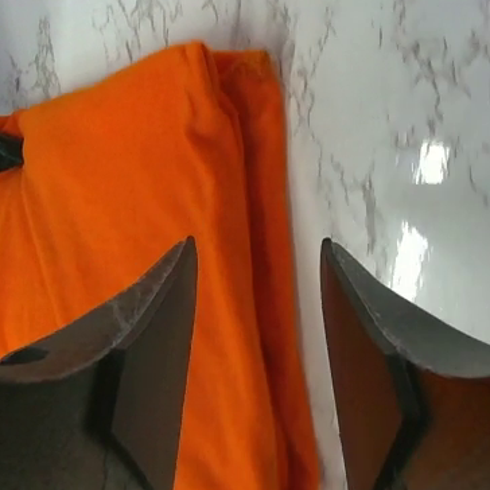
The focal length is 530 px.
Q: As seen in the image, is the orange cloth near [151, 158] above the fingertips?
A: yes
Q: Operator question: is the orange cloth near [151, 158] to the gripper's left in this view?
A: yes
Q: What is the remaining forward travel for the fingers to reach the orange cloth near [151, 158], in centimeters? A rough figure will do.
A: 8
